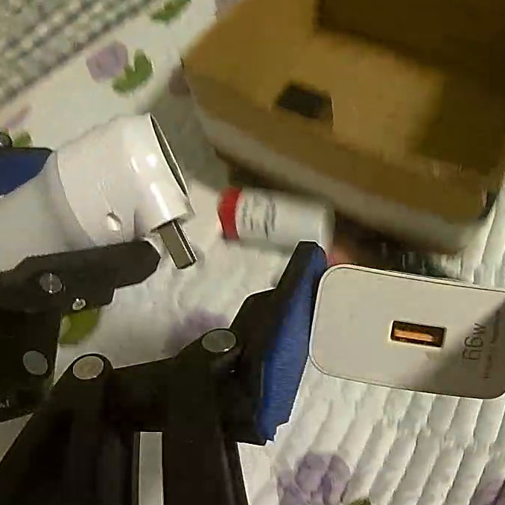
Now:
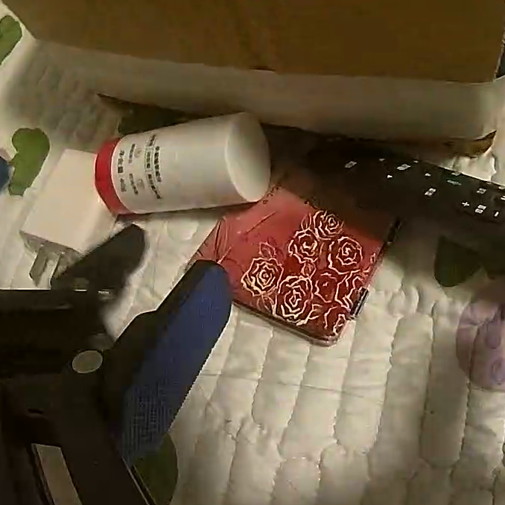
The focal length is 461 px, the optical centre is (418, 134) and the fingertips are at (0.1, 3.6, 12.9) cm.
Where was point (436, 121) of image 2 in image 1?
[436, 238]
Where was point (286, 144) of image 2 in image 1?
[346, 227]
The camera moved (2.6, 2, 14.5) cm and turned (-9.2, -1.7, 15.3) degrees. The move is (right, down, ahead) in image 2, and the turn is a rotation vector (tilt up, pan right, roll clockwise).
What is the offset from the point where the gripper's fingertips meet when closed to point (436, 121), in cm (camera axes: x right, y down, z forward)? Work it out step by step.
Match in image 1: (436, 238)
Lens distortion: too large to triangulate
Estimated depth ≈ 16.7 cm
Right of the camera = (x - centre x) * depth / focal length = (436 - 418) * 16.7 / 461 = 0.7 cm
Down from the camera = (y - centre y) * depth / focal length = (121 - 134) * 16.7 / 461 = -0.5 cm
Offset = (right, down, depth) - fingertips = (0.7, -0.5, 16.7) - (0.1, 3.6, 12.9) = (0.6, -4.1, 3.8) cm
Between the fingers? no
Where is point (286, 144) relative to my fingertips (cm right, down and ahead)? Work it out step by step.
Match in image 1: (346, 227)
Lens distortion: small
Without the rotation = (346, 227) rotated by (9.2, 1.7, -15.3) degrees = (378, 166)
Shift in x = 378 - 286 = 92 px
Pixels from centre = 378 - 418 = -40 px
Depth = (focal length * move right - pixels from centre * move ahead) / shift = (461 * 2.6 - (-40) * 14.5) / 92 = (1198.6 - (-580)) / 92 = 1778.6 / 92 = 19.3 cm
Right of the camera ≈ -5.7 cm
Down from the camera ≈ 0.4 cm
Offset = (right, down, depth) - fingertips = (-5.7, 0.4, 19.3) - (0.1, 3.6, 12.9) = (-5.8, -3.2, 6.4) cm
Between the fingers? no
